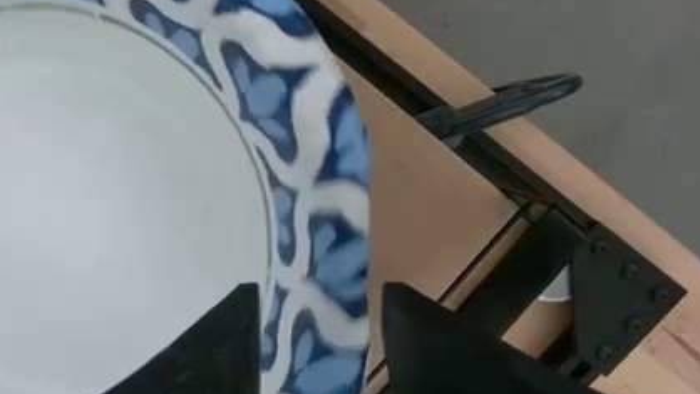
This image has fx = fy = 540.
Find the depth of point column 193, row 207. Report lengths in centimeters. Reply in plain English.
Approximately 13.7 centimeters.
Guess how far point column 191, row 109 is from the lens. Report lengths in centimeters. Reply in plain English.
12.9 centimeters from the camera.
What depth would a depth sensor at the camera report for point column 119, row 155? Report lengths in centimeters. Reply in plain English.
That's 13.8 centimeters.
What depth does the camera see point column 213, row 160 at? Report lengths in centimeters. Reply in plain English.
Close to 13.2 centimeters.
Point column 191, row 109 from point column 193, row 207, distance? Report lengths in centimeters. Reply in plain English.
Around 2.5 centimeters.
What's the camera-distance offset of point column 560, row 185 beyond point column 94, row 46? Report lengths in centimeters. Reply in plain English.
17.3 centimeters behind.
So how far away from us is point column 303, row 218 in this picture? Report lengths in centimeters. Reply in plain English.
I'd estimate 11.9 centimeters.
